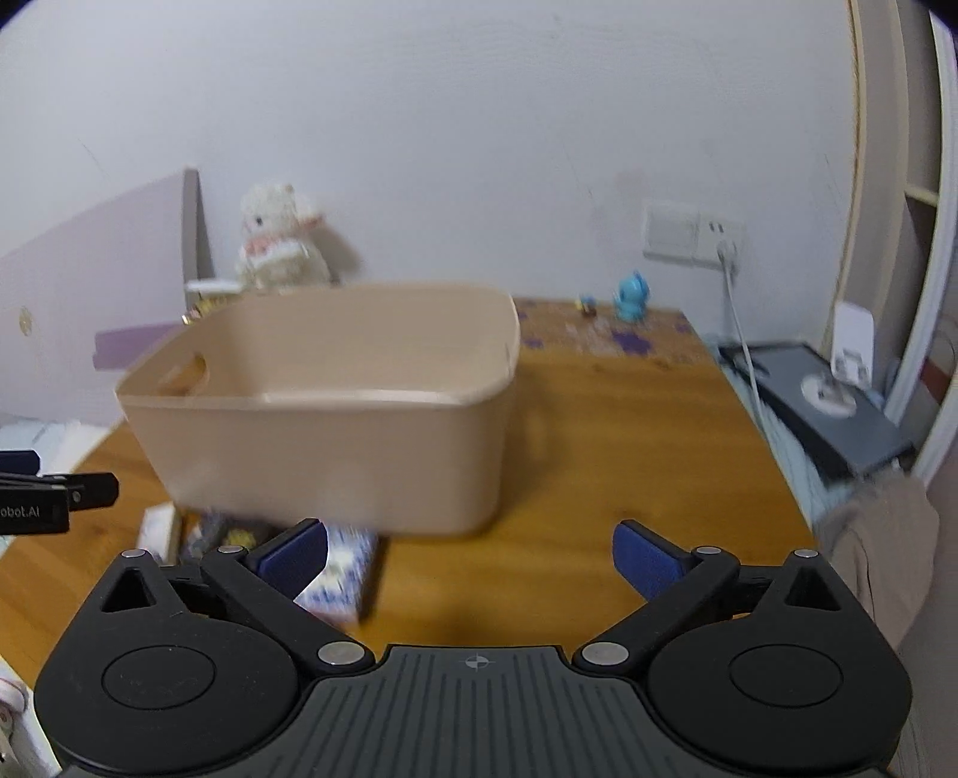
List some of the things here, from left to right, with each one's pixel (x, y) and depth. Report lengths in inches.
1. small white box: [160, 529], 10.8 in
2. black packaged item: [214, 529], 10.6 in
3. white teddy bear: [278, 250], 23.0 in
4. beige plastic bin: [384, 408], 8.7 in
5. blue toy figurine: [630, 301], 24.0 in

